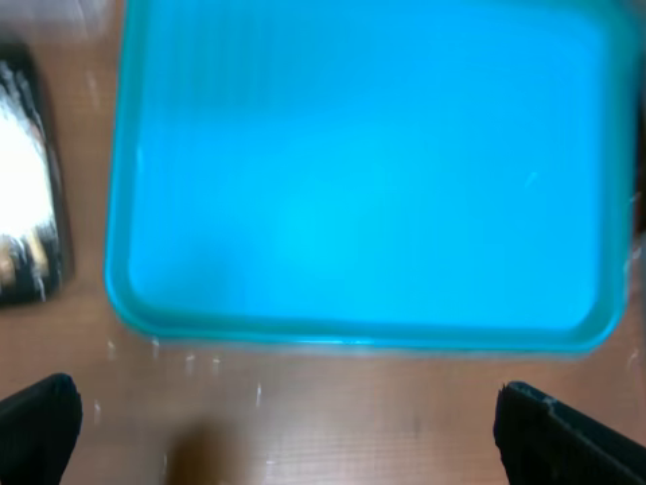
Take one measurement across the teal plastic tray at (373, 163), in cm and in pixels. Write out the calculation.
Real size ≈ 41.4 cm
Opposite edges: (112, 167), (632, 176)
Apparent size = √((632 - 112)² + (176 - 167)²) = 520 px
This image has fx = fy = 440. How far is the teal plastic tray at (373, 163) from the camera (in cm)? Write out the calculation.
Distance from the camera = focal length × real size / apparent size = 440 × 41.4 / 520 = 35.0 cm
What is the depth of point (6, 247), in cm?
31.3
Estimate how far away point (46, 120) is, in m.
0.320
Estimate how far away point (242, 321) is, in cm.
33.1
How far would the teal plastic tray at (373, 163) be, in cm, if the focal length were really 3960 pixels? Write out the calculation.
Distance from the camera = focal length × real size / apparent size = 3960 × 41.4 / 520 = 315.3 cm
